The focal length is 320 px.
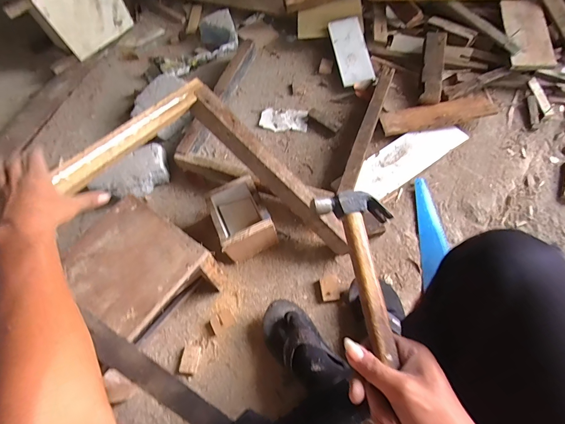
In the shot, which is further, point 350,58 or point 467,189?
point 350,58

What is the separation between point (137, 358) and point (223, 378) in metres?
0.260

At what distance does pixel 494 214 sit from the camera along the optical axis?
849 millimetres

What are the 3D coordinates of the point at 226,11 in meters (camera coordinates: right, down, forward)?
(-0.202, -0.719, 1.159)

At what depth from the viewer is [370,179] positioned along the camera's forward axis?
2.840 ft

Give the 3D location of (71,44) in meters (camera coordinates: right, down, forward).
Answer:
(-0.729, -0.578, 1.114)

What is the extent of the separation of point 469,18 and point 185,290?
1182 mm

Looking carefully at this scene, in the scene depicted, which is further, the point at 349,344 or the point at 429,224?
the point at 429,224

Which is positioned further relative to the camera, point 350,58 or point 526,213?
point 350,58

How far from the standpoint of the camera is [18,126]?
1.037 meters

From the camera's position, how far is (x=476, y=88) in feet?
3.156

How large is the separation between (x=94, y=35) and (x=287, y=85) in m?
0.720

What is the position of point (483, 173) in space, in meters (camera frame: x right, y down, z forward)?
(0.546, -0.106, 0.878)

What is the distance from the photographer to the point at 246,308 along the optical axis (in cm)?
75.6

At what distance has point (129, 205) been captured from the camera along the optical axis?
65.1 centimetres

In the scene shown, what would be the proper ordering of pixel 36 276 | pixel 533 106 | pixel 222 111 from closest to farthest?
pixel 36 276, pixel 222 111, pixel 533 106

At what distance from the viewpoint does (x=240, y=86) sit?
107.9cm

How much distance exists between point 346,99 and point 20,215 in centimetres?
89.6

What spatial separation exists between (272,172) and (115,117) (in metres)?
0.706

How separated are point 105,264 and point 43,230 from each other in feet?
0.867

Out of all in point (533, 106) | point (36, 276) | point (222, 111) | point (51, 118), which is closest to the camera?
point (36, 276)

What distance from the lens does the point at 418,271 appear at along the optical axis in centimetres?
77.2

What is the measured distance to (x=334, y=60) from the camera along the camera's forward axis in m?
1.074
